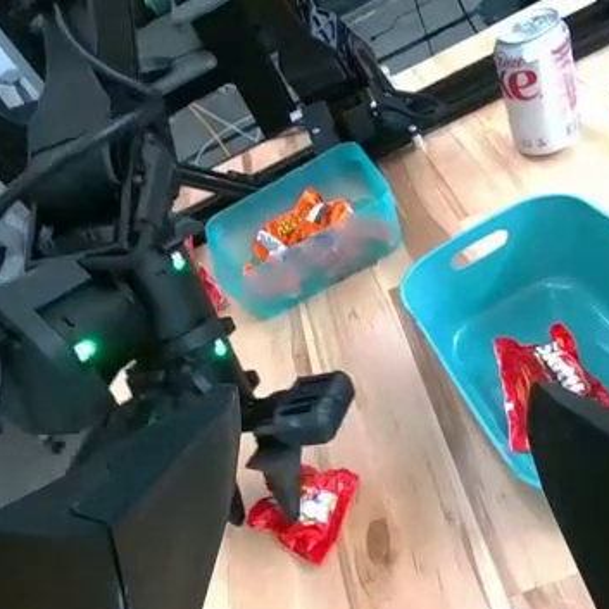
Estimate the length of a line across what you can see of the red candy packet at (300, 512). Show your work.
Actual span ≈ 5.8 cm
Edge pixels: (282, 543), (327, 469)
Span in pixels = √((327 - 282)² + (543 - 469)²) = 87 px
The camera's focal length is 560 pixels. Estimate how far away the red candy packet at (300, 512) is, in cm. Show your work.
Distance from the camera = focal length × actual span / span in pixels = 560 × 5.8 / 87 = 37.3 cm
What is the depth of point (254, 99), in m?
1.046
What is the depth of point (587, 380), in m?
0.365
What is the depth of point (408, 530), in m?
0.368
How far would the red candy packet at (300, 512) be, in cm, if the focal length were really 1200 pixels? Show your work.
Distance from the camera = focal length × actual span / span in pixels = 1200 × 5.8 / 87 = 80.0 cm
